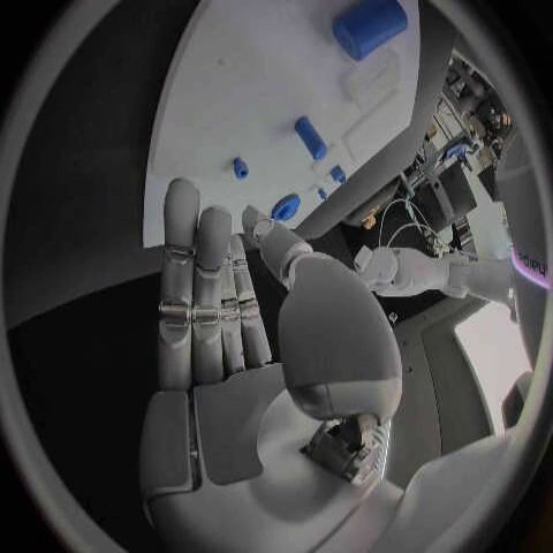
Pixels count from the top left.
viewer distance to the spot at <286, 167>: 194 millimeters
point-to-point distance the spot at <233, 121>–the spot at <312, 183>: 209 millimeters
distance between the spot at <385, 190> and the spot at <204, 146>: 1627 millimeters
